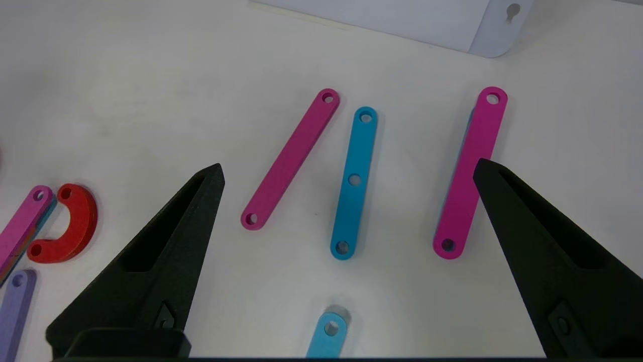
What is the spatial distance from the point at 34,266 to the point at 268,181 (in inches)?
8.36

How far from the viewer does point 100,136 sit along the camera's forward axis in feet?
0.96

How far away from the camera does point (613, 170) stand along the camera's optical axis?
0.742 feet

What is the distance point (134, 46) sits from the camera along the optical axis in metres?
0.31

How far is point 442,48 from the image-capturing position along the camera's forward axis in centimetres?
26.6

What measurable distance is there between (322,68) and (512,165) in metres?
0.17

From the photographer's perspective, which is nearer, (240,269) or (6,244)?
(240,269)

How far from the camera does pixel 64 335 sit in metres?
0.06

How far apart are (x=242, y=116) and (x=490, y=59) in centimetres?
20.7

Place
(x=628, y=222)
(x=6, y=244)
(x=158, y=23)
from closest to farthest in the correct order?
(x=628, y=222)
(x=6, y=244)
(x=158, y=23)

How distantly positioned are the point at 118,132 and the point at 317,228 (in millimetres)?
201

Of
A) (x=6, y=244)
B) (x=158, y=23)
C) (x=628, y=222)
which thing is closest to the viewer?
(x=628, y=222)

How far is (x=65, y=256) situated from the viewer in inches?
10.27

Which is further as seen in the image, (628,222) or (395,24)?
(395,24)

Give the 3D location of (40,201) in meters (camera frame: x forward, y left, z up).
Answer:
(0.272, 0.238, -0.014)

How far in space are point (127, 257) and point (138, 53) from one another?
296 mm

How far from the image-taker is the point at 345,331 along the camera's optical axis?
21.4 centimetres

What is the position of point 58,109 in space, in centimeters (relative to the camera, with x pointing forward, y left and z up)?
(30.6, 25.1, 7.2)

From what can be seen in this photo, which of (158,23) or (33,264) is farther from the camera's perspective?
(158,23)

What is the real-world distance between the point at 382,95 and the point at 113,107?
242mm

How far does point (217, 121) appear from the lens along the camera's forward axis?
0.28m

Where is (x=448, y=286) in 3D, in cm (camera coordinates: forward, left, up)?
(22.3, -8.5, -6.9)

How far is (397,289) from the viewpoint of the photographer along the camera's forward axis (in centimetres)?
22.8
